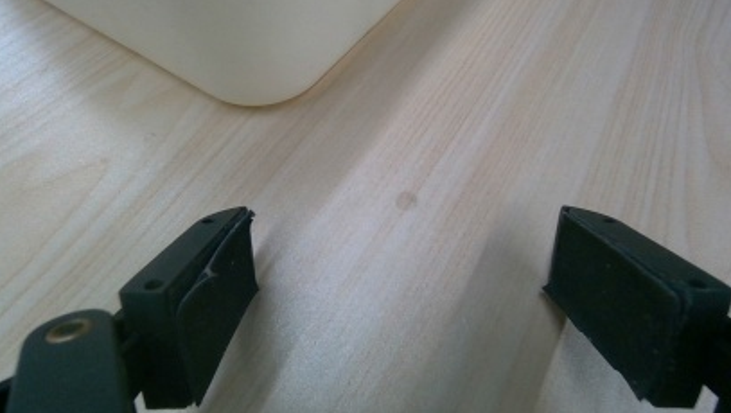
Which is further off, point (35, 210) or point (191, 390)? point (35, 210)
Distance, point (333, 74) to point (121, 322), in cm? approx. 11 cm
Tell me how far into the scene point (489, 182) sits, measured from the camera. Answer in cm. approx. 12 cm
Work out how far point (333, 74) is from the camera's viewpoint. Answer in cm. approx. 14 cm
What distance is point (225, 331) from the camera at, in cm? approx. 8 cm
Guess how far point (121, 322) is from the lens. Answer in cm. approx. 6 cm
